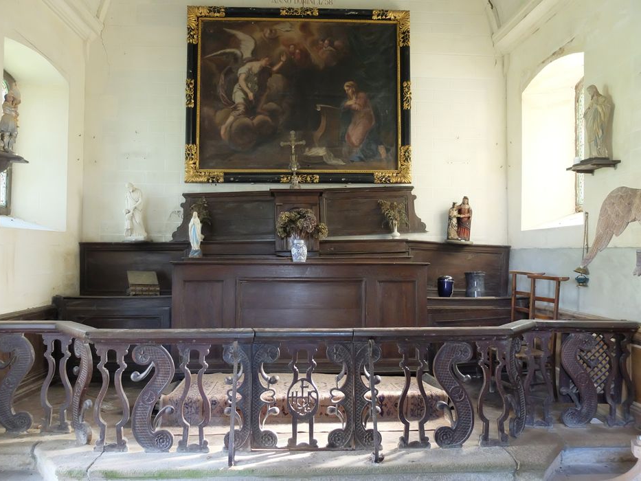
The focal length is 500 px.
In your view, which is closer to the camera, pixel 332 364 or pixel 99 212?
pixel 332 364

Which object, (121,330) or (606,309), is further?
(606,309)

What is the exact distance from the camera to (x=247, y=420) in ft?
11.0

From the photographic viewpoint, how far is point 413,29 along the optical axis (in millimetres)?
7085

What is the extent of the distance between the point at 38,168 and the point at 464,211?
539 centimetres

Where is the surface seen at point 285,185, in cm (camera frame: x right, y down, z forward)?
(-48, -74, 684)

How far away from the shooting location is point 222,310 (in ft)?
17.7

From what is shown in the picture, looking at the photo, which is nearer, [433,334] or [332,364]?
[433,334]

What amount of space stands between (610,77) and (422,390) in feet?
11.8

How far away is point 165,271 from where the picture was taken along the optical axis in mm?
6676

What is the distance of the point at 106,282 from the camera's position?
260 inches

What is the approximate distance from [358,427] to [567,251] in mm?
3452

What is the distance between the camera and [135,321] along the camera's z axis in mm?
5962

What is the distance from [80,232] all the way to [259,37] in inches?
140

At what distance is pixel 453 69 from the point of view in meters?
7.07

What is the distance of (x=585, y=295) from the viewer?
16.8 feet

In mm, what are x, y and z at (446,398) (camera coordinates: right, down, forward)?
(1099, 1384, 4398)

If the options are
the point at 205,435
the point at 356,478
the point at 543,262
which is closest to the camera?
the point at 356,478

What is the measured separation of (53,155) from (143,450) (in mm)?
4234

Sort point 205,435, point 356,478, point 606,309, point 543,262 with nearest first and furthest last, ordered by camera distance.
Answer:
point 356,478
point 205,435
point 606,309
point 543,262

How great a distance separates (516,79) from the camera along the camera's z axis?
6.77 m

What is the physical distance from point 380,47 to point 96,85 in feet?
12.7

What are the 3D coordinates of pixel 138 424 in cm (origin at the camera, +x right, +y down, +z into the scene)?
(-121, 122, 335)
